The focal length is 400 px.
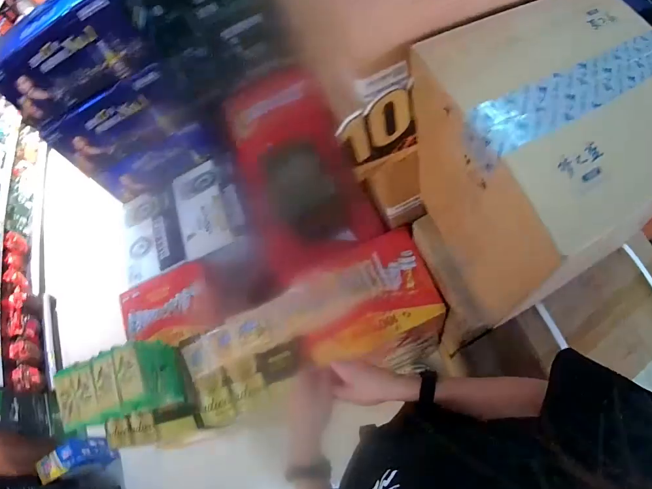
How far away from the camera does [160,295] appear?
95.2cm

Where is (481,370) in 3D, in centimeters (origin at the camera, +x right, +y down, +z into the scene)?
(31.4, 25.9, 74.4)

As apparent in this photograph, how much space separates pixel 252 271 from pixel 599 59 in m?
0.838

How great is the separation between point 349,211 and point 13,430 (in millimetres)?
1837

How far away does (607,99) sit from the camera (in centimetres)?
32.8

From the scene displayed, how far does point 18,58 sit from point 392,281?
2.945 feet

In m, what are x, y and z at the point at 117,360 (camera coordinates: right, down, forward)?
(-0.390, 0.231, 0.671)

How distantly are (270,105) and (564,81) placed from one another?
932 millimetres

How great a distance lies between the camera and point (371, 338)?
799mm

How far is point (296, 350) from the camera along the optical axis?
0.769 meters

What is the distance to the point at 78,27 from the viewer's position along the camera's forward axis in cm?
58.4

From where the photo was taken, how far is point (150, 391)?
0.670 metres

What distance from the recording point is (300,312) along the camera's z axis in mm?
757

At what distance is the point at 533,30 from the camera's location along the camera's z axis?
373 mm

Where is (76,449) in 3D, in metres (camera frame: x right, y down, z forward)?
(-1.101, 0.969, 1.390)

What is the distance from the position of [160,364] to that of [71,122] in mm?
595

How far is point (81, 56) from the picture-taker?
0.656 metres

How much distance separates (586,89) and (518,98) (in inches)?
3.40
